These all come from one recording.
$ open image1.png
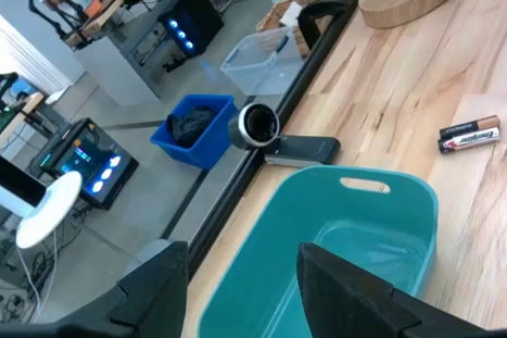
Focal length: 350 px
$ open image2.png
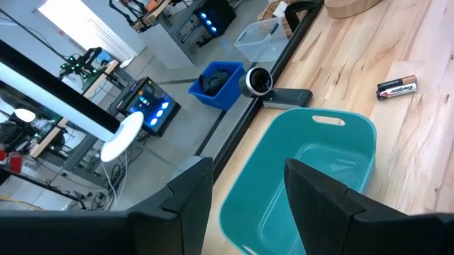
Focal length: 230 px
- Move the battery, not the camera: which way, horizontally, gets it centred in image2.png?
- Left
